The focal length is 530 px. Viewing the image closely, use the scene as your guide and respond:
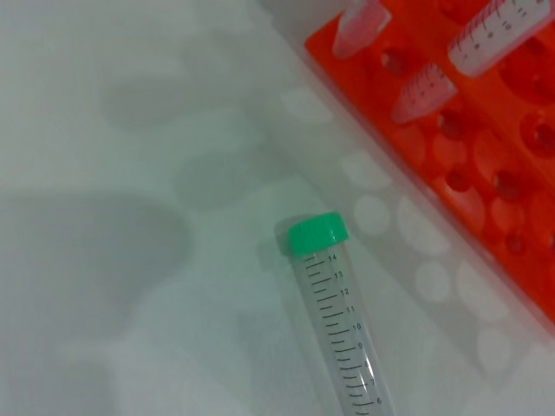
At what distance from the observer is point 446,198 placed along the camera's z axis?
0.22 metres

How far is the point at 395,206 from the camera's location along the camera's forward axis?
0.718 feet

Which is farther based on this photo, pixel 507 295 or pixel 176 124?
pixel 507 295

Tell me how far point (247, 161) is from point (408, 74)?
0.08 m

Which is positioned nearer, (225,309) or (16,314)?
(16,314)

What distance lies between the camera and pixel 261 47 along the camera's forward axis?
219 mm

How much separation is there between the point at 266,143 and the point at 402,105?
0.06 m

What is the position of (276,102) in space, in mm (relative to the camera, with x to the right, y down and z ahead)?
(2, -44, 214)

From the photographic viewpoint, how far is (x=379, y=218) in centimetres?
21.5

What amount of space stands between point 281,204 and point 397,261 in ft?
0.17

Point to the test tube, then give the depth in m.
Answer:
(338, 329), 0.189 m

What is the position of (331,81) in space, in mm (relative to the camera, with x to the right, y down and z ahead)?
(25, -55, 225)

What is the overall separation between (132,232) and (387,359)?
10.5cm

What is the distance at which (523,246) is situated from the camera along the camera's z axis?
0.22 meters

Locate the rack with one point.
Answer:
(520, 172)

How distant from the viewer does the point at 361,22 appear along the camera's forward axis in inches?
7.76

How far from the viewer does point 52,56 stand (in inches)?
7.51

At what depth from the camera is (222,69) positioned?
0.21 meters

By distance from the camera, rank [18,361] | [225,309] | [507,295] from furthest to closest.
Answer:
[507,295], [225,309], [18,361]
